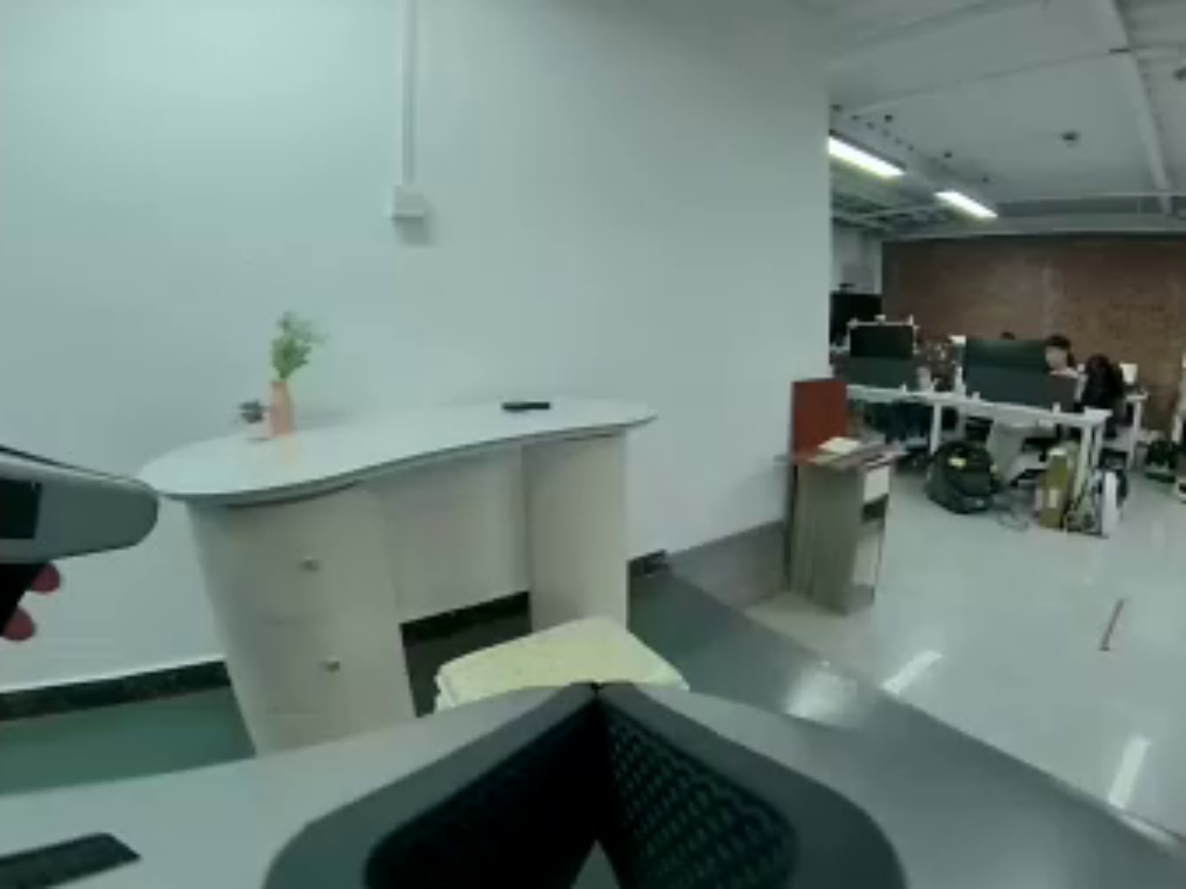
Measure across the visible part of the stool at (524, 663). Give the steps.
Physical size: about 37.3 cm
Edges: (438, 672), (650, 651)
Apparent size = sqrt((650 - 438)^2 + (672 - 651)^2) = 213 px
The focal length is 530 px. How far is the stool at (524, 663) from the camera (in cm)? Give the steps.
Depth = focal length * physical size / apparent size = 530 * 37.3 / 213 = 92.8 cm
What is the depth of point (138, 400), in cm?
104.9
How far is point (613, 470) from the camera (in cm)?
133.0
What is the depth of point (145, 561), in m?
1.12
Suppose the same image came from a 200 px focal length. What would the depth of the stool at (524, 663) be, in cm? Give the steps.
Depth = focal length * physical size / apparent size = 200 * 37.3 / 213 = 35.0 cm
